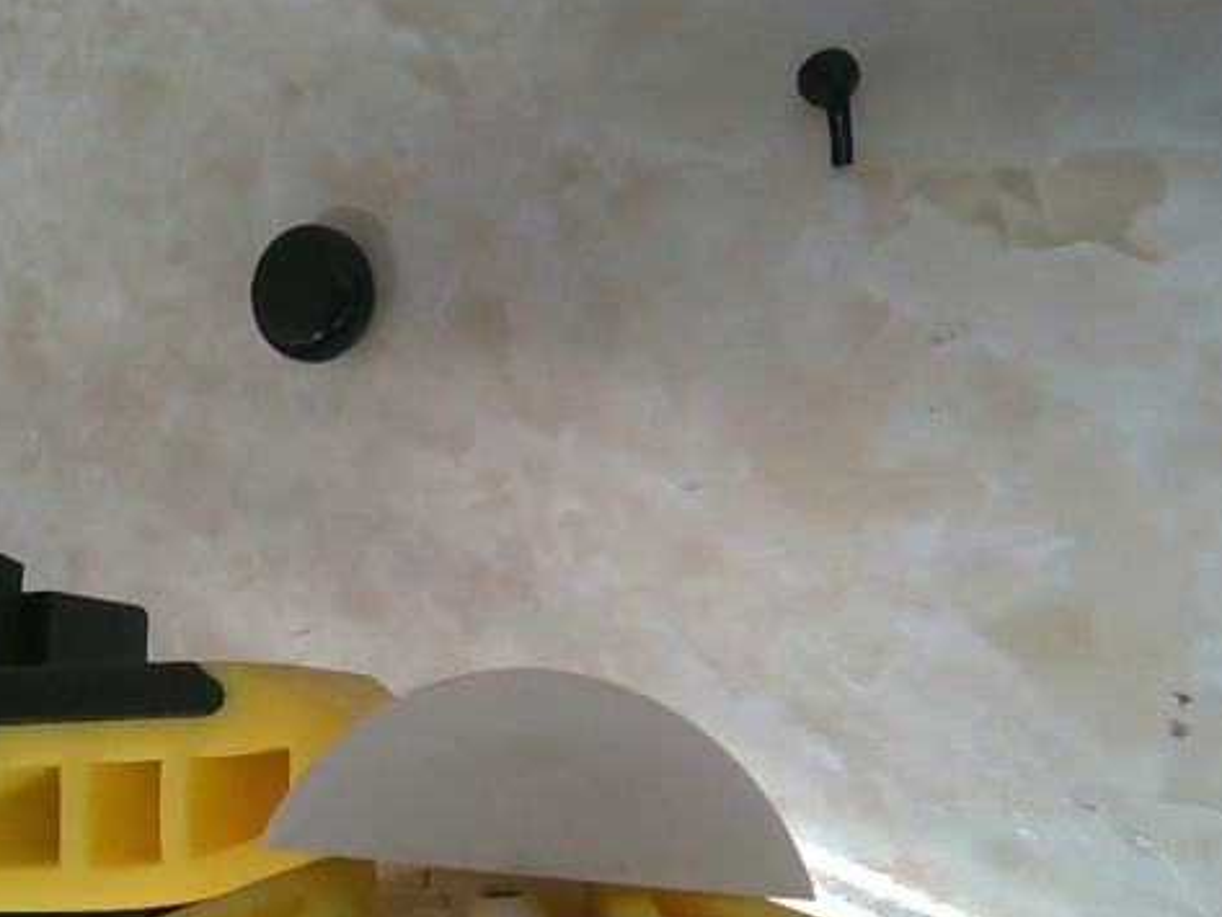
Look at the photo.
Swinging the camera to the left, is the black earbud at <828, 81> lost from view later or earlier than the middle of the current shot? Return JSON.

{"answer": "earlier"}

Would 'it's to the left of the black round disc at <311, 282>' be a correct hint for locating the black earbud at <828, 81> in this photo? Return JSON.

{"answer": "no"}

